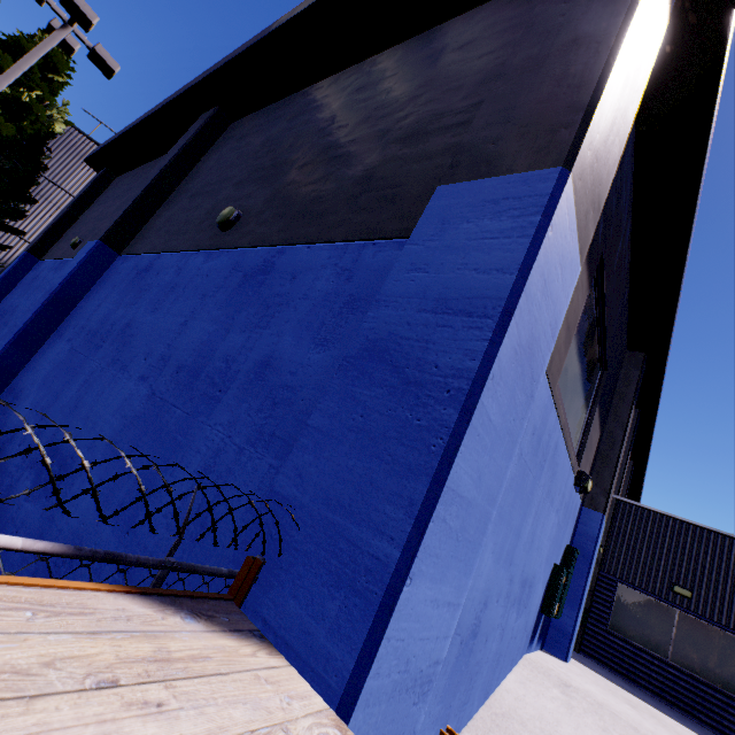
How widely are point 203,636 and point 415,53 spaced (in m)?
7.94

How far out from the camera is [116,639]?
3.34ft

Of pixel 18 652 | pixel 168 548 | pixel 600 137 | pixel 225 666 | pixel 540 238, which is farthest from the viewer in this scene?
pixel 168 548

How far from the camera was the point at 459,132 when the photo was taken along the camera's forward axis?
13.5 ft

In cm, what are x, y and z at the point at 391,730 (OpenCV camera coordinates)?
(11, 171, 173)

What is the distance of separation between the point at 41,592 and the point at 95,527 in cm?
331

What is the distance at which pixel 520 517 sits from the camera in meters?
4.92

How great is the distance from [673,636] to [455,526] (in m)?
14.1

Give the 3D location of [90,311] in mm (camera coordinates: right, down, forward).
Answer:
(-5822, -1169, 7715)

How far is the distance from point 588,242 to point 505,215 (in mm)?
1146

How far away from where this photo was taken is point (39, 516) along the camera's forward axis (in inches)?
171

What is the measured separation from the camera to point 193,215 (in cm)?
762

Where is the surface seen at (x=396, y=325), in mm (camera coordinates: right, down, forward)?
(186, -266, 2332)

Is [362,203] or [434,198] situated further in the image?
[362,203]

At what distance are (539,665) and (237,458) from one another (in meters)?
7.25

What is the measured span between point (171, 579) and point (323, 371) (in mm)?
1991

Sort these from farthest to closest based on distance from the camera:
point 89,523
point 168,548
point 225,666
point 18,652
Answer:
point 89,523
point 168,548
point 225,666
point 18,652

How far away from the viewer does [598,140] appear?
272 centimetres

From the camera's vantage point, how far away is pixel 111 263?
889 centimetres

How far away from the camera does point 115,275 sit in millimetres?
8227

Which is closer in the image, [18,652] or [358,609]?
[18,652]

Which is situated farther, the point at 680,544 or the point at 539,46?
the point at 680,544

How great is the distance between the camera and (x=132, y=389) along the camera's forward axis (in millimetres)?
4848
